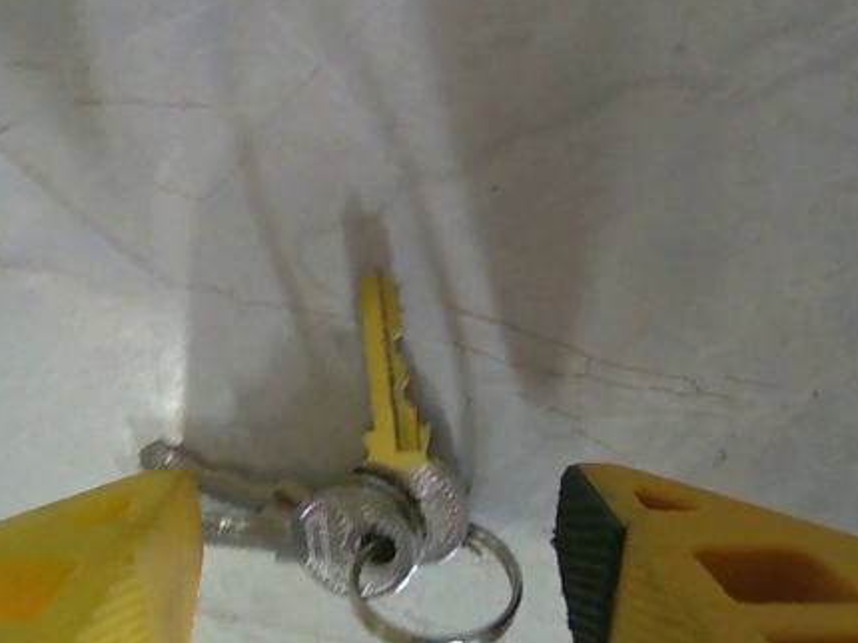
Question: whats the distance gripper tips -> the key seen at (x=398, y=444)
Answer: 0.4 inches

